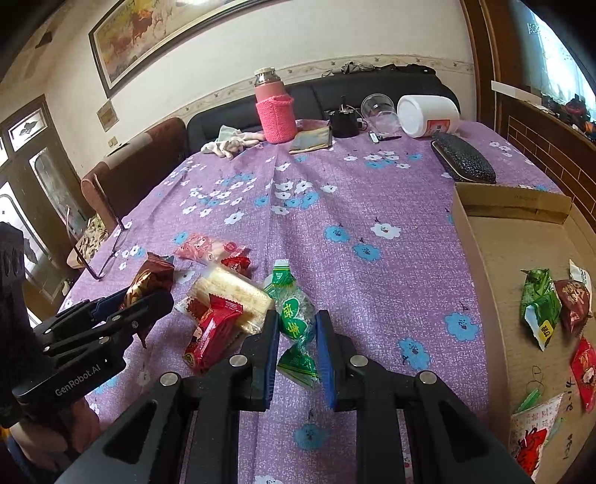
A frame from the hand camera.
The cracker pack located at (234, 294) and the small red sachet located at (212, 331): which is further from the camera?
cracker pack
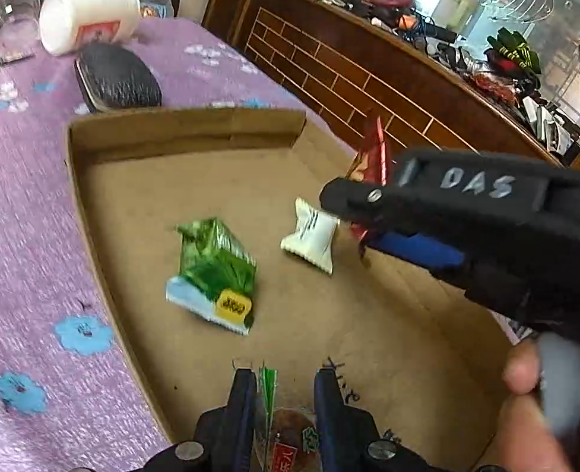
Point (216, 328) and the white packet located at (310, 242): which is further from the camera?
white packet located at (310, 242)
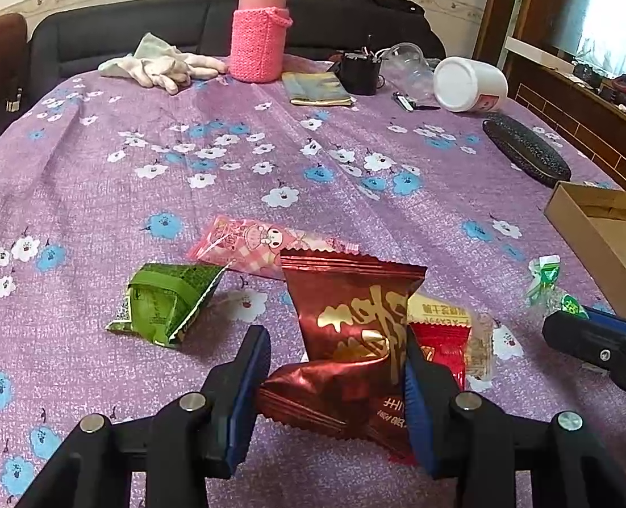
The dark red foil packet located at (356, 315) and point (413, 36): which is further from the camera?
point (413, 36)
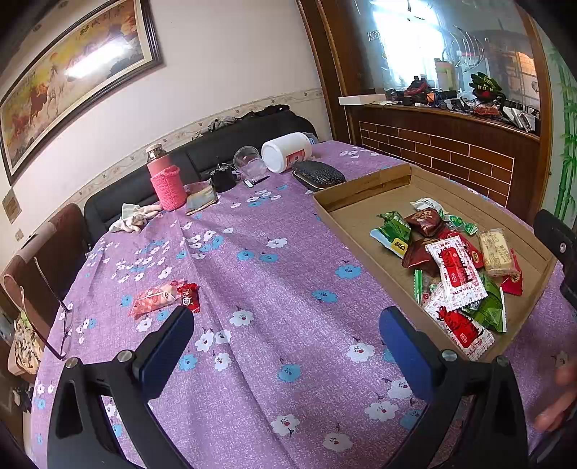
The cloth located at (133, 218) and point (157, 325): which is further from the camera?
cloth located at (133, 218)
